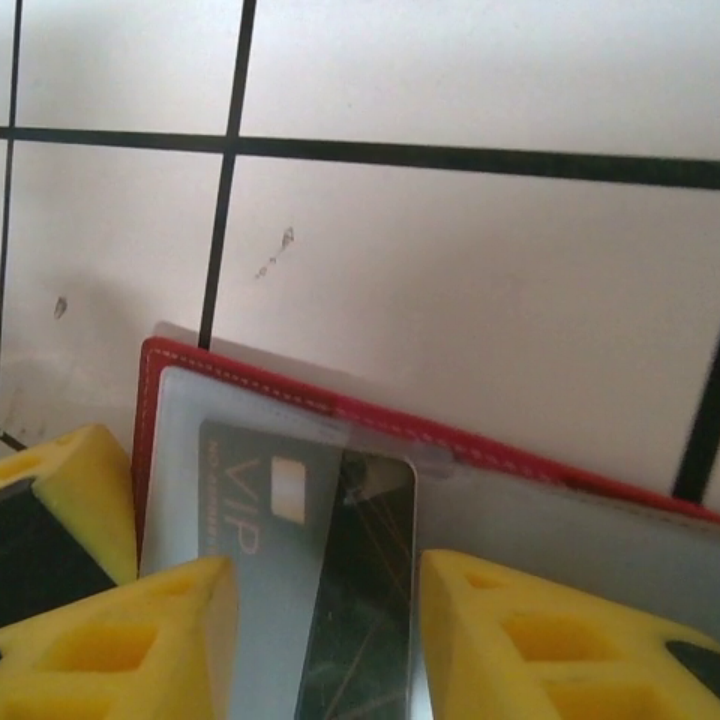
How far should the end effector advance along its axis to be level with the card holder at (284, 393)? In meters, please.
about 0.038m
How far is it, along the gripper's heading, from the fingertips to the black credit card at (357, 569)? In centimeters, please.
about 1.4cm
